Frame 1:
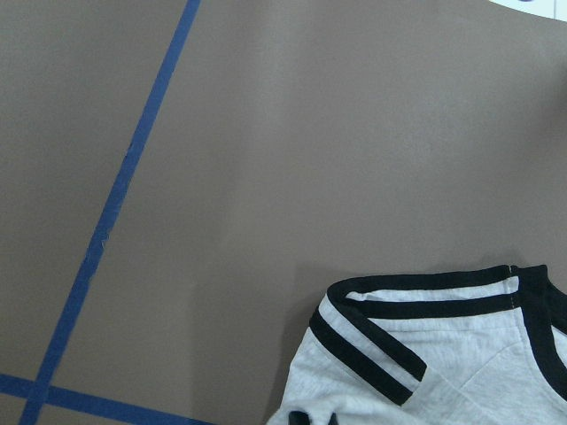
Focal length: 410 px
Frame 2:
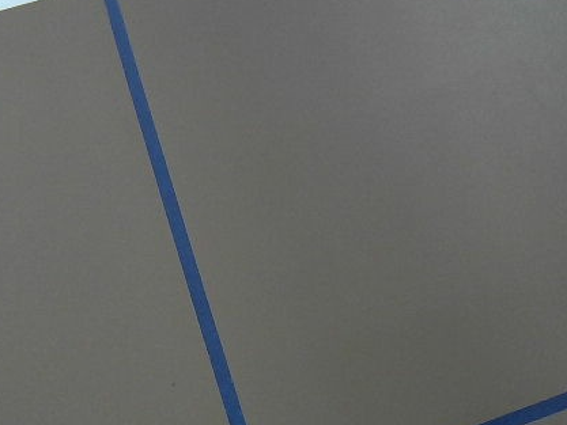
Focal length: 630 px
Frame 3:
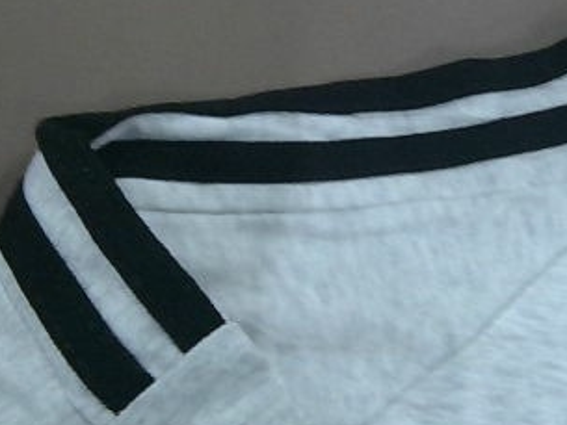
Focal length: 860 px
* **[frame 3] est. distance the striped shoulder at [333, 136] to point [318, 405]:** 0.074 meters.
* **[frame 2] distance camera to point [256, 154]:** 0.460 meters.
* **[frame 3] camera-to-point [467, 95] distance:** 0.252 meters.
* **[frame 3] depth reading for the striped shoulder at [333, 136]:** 0.244 meters.
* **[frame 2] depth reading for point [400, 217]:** 0.444 meters.
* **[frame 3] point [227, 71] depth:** 0.244 meters.
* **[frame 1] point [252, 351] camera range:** 0.260 meters.
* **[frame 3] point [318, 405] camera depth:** 0.225 meters.
